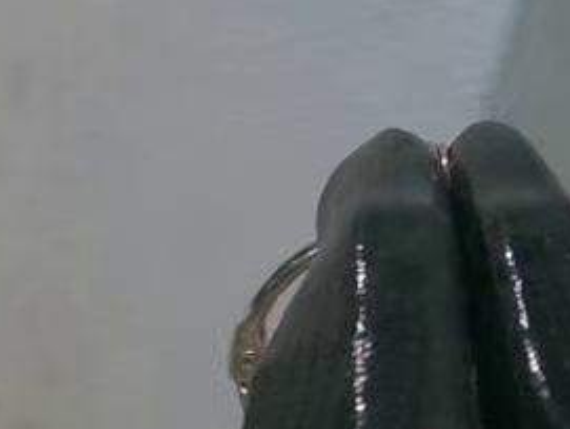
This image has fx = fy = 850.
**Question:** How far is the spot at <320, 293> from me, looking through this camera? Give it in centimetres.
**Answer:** 6.9 centimetres

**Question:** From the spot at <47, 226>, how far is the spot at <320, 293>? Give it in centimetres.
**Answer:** 26.6 centimetres

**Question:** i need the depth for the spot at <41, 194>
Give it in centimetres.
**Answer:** 32.6 centimetres

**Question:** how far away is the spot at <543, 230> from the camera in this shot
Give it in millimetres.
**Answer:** 71 millimetres

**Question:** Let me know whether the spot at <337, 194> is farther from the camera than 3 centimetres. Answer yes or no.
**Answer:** Yes

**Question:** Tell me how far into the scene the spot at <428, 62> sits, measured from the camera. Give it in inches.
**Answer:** 6.3 inches

